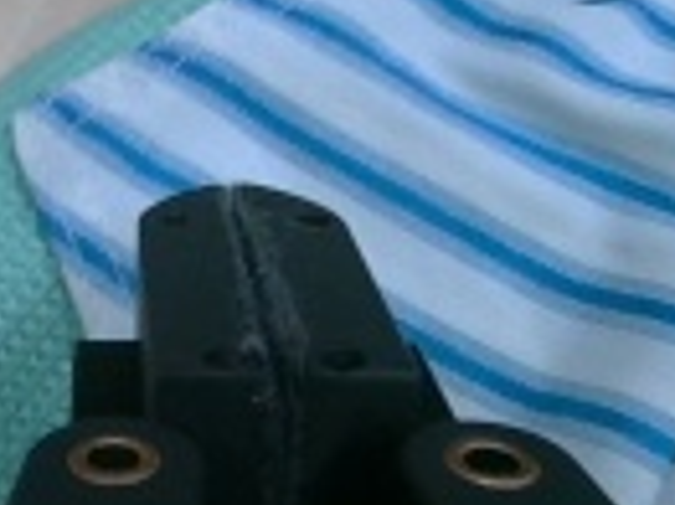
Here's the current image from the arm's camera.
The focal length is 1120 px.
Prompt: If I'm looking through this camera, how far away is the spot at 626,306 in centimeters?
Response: 12 cm.

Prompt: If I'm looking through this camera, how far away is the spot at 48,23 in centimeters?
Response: 19 cm.

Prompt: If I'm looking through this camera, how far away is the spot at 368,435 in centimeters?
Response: 8 cm.

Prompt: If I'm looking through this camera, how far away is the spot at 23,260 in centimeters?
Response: 11 cm.

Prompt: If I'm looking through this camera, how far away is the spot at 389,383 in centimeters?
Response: 8 cm.

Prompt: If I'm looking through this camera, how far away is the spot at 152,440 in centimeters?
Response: 7 cm.

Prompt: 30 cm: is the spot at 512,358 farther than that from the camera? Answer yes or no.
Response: No.

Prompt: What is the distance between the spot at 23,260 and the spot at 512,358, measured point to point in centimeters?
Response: 5 cm.

